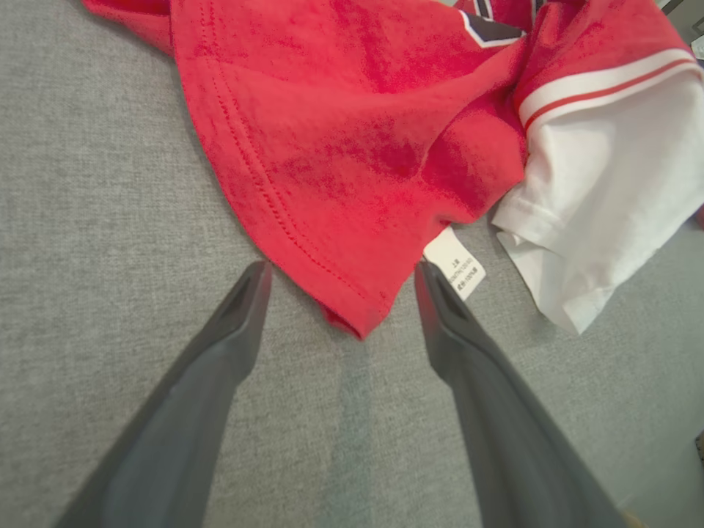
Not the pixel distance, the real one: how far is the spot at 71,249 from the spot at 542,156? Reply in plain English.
That's roughly 198 mm.
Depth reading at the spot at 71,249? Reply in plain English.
Its depth is about 103 mm.
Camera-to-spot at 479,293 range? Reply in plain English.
177 mm or so.
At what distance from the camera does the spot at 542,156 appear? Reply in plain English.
Close to 175 mm.
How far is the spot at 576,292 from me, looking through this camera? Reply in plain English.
The camera is 168 mm from the spot at 576,292.
